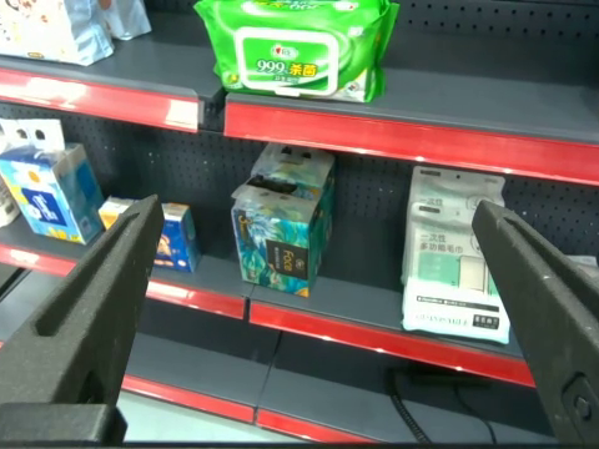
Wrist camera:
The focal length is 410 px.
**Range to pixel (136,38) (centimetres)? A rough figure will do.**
The depth is 62 centimetres.

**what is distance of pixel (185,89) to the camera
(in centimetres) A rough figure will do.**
I'd say 48 centimetres.

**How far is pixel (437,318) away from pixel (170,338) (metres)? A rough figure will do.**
My estimate is 0.68 metres.

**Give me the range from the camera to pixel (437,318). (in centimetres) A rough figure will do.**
Roughly 68 centimetres from the viewpoint.

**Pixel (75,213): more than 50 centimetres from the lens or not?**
yes

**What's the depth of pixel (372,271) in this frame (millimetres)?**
795 millimetres, roughly.

